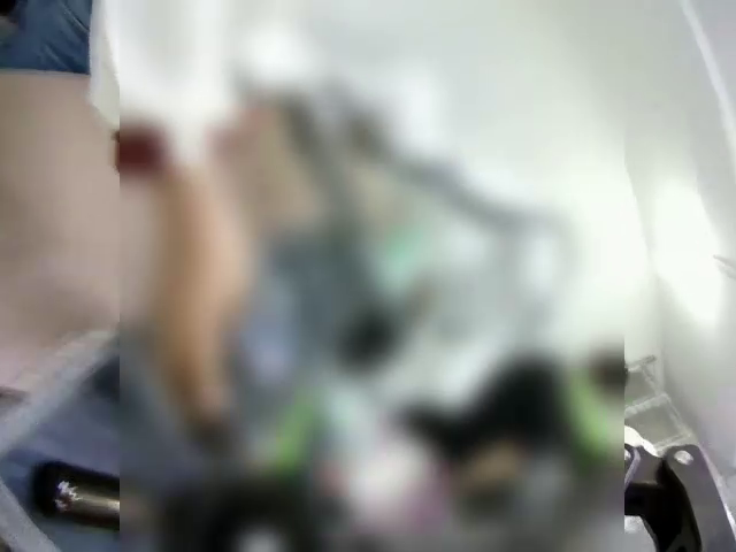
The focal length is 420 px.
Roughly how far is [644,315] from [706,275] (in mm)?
1147

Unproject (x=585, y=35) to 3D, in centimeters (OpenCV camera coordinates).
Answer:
(166.4, -188.7, 247.4)

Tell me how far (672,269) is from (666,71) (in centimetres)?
147.7

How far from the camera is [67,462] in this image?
27.4 centimetres

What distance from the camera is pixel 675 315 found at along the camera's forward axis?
2.653 m

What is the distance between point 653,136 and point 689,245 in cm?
79.1

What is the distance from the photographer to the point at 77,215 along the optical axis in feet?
1.318

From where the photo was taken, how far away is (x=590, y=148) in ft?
9.916

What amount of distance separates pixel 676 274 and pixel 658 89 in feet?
4.482

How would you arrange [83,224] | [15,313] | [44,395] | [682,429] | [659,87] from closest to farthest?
[44,395], [15,313], [83,224], [659,87], [682,429]

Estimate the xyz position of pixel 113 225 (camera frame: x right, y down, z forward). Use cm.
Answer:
(-32.0, -7.1, 45.4)

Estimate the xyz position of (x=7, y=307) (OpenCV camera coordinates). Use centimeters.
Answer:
(-34.3, 2.4, 28.9)

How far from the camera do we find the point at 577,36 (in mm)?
2537

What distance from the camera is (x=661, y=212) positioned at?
2.502 metres

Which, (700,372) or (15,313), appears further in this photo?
(700,372)

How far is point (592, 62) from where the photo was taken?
260.3 cm

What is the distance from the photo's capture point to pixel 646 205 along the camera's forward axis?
2.703 metres

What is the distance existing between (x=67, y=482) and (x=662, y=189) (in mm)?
3283

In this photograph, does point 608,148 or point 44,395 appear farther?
point 608,148

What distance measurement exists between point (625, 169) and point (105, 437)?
142.91 inches

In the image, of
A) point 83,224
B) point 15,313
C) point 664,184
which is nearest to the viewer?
point 15,313

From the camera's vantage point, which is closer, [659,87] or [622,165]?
[659,87]

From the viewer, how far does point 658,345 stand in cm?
317.0
